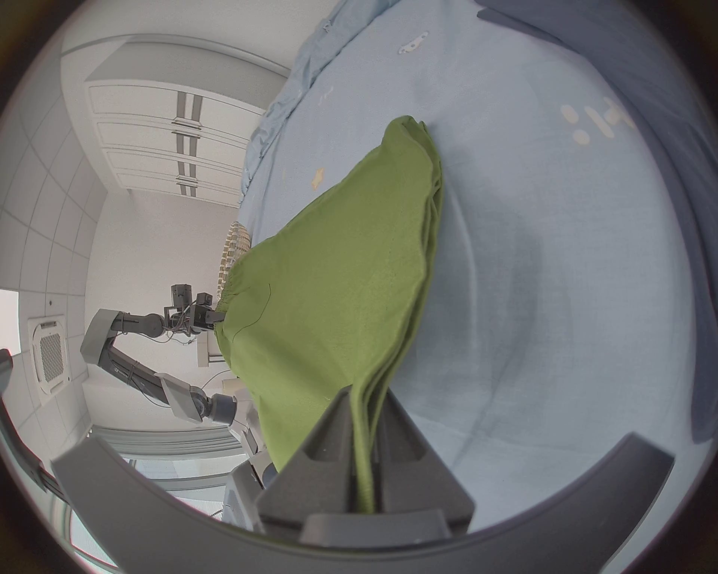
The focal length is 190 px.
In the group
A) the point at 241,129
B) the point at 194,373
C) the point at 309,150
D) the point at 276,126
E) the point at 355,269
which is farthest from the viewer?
the point at 194,373

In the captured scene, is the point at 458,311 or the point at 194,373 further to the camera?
the point at 194,373

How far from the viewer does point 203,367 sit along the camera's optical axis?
263.8 centimetres

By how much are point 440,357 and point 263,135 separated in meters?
1.023

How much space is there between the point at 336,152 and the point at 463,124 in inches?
7.01

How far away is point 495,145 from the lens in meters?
0.086

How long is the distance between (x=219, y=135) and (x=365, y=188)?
172.3 cm

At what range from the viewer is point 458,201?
4.17 inches

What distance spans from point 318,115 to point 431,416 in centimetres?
49.2

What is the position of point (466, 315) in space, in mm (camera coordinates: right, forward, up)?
(61, 99, -15)

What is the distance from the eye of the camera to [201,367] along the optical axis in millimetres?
2612

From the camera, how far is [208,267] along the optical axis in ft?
7.931

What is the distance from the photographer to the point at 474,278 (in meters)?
0.097

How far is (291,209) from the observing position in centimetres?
32.6

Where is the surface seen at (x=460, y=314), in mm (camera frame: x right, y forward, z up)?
(58, 102, -15)

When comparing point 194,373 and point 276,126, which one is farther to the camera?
point 194,373

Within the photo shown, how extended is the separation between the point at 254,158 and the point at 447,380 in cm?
112.4

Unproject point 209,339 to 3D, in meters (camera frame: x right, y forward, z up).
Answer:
(-2.432, 2.648, -0.845)

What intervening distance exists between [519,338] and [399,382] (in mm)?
84

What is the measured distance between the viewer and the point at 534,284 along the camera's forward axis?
0.073 meters

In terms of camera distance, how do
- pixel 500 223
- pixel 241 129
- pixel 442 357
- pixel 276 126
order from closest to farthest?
pixel 500 223
pixel 442 357
pixel 276 126
pixel 241 129

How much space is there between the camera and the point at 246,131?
3.451 ft

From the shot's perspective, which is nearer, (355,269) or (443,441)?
(443,441)
